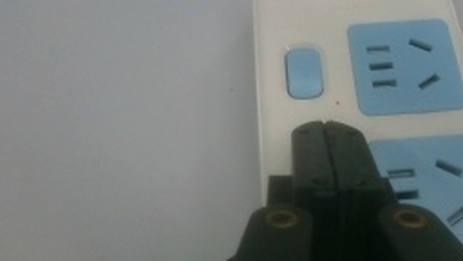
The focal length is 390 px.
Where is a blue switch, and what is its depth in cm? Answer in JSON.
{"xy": [304, 58], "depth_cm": 13.0}
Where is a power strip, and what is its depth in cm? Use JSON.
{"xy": [362, 60], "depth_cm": 12.9}
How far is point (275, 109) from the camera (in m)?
0.124
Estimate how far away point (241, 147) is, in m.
0.150
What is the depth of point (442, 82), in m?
0.125
